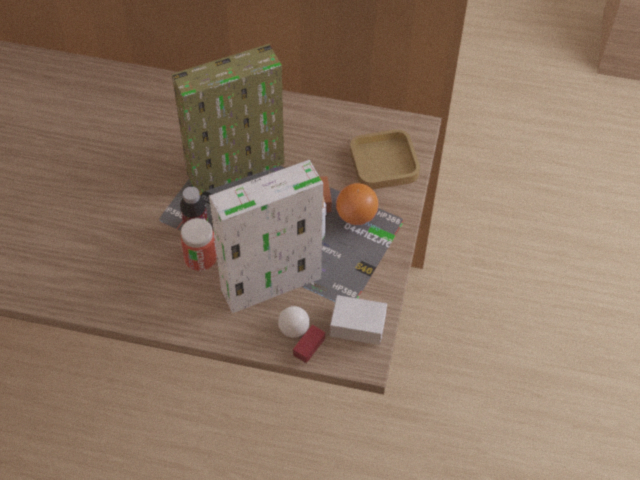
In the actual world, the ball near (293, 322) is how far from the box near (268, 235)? About 0.18 metres
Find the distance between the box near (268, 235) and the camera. About 1.86 metres
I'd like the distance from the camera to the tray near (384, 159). About 2.22 metres
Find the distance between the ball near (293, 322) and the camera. About 1.94 metres
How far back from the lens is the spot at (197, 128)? About 2.01 metres
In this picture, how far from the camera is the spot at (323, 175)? About 2.19 metres
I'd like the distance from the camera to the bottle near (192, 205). About 2.03 metres
